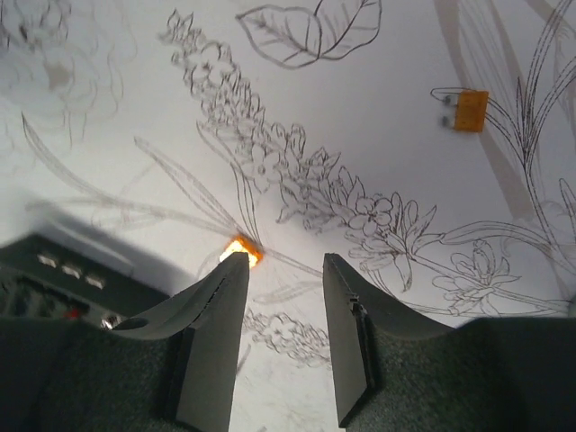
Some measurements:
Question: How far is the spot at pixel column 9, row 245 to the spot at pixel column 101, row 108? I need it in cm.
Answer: ~8.1cm

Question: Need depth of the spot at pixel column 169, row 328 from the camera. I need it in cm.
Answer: ~7.0cm

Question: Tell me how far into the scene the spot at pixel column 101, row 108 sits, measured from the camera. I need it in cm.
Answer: ~17.2cm

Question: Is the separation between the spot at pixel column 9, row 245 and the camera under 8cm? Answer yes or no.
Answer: No

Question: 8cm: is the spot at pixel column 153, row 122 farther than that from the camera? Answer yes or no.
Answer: Yes

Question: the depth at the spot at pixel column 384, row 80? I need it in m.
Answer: ~0.167m

